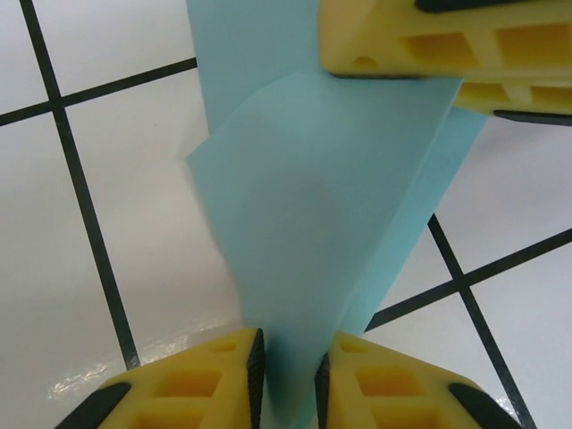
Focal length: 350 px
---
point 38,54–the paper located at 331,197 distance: 10.8 cm.
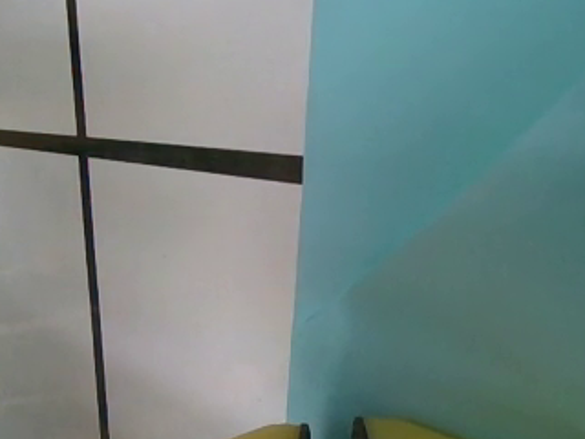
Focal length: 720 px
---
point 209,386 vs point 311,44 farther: Point 209,386.
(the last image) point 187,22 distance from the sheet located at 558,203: 6.7 cm.
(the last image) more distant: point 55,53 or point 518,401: Point 55,53.
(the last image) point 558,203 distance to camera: 7.3 cm.
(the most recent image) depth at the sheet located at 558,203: 7.3 cm.
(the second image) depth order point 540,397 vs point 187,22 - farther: Point 187,22.
